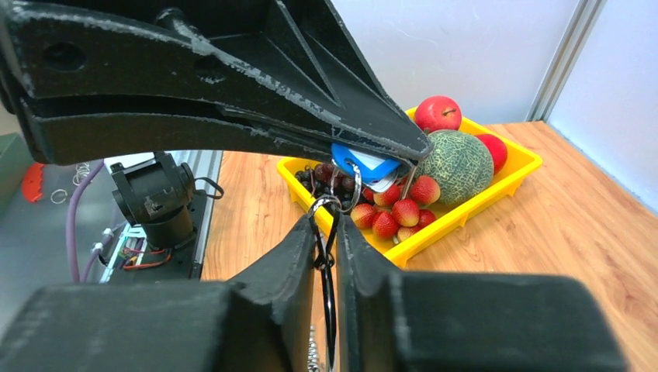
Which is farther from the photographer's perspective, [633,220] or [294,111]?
[633,220]

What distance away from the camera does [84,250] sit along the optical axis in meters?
0.48

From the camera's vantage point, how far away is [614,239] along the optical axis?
0.49 meters

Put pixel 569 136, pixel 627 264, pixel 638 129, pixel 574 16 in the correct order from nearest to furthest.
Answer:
pixel 627 264, pixel 638 129, pixel 574 16, pixel 569 136

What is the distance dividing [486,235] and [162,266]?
469mm

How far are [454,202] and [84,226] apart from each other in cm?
56.1

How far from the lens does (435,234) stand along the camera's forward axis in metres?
0.46

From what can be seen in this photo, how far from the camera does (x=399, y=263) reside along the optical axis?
43.5 cm

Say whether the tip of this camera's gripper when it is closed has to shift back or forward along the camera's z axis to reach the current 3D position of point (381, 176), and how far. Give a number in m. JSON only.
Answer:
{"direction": "back", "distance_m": 0.035}

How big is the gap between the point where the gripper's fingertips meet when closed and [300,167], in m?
0.40

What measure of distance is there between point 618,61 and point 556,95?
0.469 feet

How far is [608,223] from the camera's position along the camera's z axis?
0.51m

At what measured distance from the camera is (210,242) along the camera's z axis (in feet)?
1.61

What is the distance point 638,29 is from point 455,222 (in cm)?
46.9

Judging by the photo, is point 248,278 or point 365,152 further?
point 365,152

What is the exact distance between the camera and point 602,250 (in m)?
0.47

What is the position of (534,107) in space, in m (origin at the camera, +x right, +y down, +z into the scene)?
(0.488, -0.180, 0.773)

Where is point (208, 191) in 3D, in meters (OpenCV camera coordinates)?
(-0.202, 0.012, 0.574)

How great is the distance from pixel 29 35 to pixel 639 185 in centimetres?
79.6

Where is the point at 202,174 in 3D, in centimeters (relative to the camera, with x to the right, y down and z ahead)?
(-22.3, -1.7, 60.5)

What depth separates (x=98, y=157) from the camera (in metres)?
0.10

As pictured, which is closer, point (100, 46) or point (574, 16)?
point (100, 46)

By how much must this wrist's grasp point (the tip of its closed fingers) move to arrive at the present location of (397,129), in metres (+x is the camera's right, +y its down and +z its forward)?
(0.032, -0.038, -0.028)

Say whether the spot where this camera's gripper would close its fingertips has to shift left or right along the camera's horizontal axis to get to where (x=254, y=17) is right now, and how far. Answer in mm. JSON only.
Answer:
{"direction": "left", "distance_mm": 19}

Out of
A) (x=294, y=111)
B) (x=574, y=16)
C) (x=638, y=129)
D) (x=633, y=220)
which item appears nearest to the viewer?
(x=294, y=111)

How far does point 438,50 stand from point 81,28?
690 mm

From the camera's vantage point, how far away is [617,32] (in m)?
0.59
